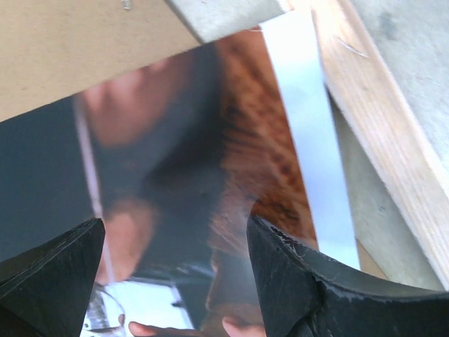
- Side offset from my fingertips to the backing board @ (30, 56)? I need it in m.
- left by 0.083 meters
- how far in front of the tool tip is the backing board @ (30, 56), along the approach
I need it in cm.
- 8.0 centimeters
